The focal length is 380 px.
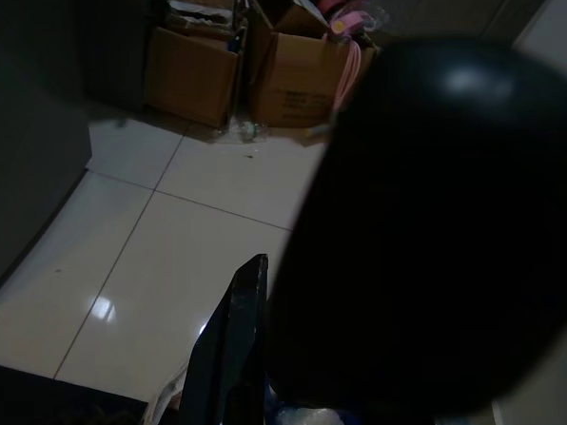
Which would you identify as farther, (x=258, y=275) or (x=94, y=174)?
(x=94, y=174)

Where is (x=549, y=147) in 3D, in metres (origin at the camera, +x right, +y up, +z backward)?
(0.030, 0.007, -0.044)

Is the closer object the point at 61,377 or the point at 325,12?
the point at 61,377

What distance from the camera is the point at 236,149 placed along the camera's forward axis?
3.909 ft

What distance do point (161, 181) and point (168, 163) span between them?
0.073 metres

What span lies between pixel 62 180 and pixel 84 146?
0.101m

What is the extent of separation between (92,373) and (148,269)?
24.1 centimetres

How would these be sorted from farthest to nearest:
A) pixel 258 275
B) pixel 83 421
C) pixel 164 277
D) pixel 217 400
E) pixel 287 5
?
pixel 287 5 > pixel 164 277 > pixel 83 421 > pixel 258 275 > pixel 217 400

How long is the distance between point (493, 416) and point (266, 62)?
3.436 feet

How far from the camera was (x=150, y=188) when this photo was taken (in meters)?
1.000

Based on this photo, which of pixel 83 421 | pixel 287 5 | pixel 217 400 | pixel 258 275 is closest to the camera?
pixel 217 400

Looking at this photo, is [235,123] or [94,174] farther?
[235,123]

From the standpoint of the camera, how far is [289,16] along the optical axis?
1.052 meters

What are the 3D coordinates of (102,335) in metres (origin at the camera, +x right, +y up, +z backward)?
(-0.367, -0.249, -0.754)

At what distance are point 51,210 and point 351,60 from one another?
35.91 inches

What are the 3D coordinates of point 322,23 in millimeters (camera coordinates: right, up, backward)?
(110, 546, -1107)

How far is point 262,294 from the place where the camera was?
8.7cm

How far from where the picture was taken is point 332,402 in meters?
0.070

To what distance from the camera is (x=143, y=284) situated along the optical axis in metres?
0.839

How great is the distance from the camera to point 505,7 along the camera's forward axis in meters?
1.040

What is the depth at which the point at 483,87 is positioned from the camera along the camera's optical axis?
0.044 metres

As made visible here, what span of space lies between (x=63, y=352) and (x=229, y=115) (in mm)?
801

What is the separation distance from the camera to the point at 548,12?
3.269 feet
